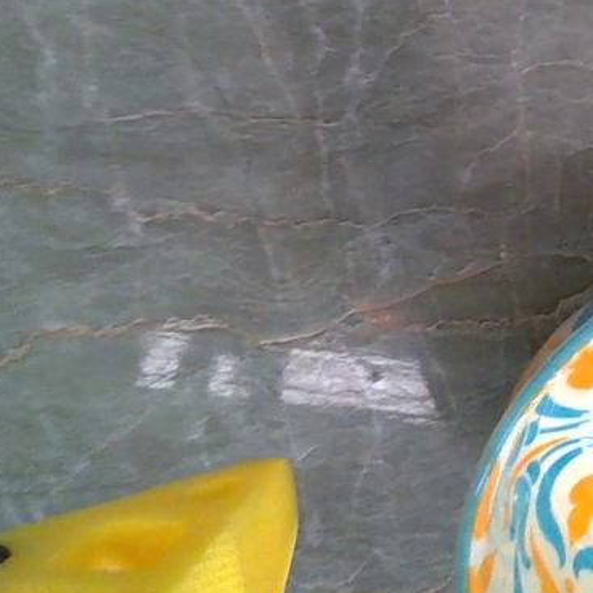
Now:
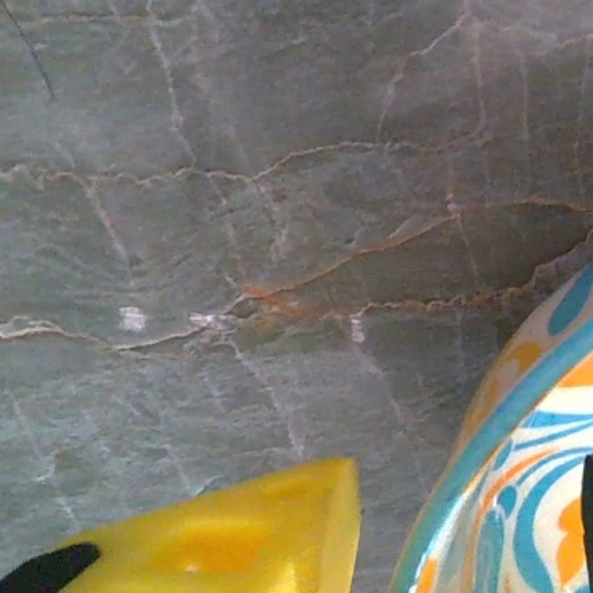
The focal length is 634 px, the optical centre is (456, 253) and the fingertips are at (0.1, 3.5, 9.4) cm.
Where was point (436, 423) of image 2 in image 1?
[480, 416]
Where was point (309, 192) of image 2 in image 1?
[407, 239]
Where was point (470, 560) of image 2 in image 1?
[505, 513]
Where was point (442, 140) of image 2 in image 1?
[500, 208]
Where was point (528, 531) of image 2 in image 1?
[547, 498]
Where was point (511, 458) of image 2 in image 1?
[537, 440]
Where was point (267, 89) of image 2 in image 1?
[387, 169]
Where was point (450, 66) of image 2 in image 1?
[509, 159]
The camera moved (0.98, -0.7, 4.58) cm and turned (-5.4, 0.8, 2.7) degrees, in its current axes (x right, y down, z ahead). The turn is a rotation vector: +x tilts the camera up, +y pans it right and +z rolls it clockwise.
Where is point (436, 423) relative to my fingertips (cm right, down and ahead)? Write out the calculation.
Match in image 1: (480, 416)
Lens distortion: small
Without the rotation = (480, 416) rotated by (5.4, -0.8, -2.7) degrees = (477, 353)
Disparity in y = 353 - 423 = -70 px
Pixels from centre = 353 - 253 = 100 px
Depth = (focal length × move down - pixels from centre × move ahead) / disparity = (634 × (-0.7) - 100 × 4.58) / (-70) = (-443.8 - 458) / (-70) = -901.8 / (-70) = 12.9 cm
Right of the camera = (x - centre x) × depth / focal length = (436 - 456) × 12.9 / 634 = -0.4 cm
Down from the camera = (y - centre y) × depth / focal length = (423 - 253) × 12.9 / 634 = 3.5 cm
Offset = (right, down, depth) - fingertips = (-0.4, 3.5, 12.9) - (0.1, 3.5, 9.4) = (-0.5, 0.0, 3.5) cm
Between the fingers? no
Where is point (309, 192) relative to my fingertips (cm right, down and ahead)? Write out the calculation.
Match in image 1: (407, 239)
Lens distortion: small
Without the rotation = (407, 239) rotated by (5.4, -0.8, -2.7) degrees = (396, 181)
Disparity in x = 396 - 309 = 87 px
Pixels from centre = 396 - 456 = -60 px
Depth = (focal length × move right - pixels from centre × move ahead) / disparity = (634 × 0.98 - (-60) × 4.58) / 87 = (621.32 - (-274.8)) / 87 = 896.12 / 87 = 10.3 cm
Right of the camera = (x - centre x) × depth / focal length = (309 - 456) × 10.3 / 634 = -2.4 cm
Down from the camera = (y - centre y) × depth / focal length = (192 - 253) × 10.3 / 634 = -1.0 cm
Offset = (right, down, depth) - fingertips = (-2.4, -1.0, 10.3) - (0.1, 3.5, 9.4) = (-2.5, -4.5, 0.9) cm
Between the fingers? no
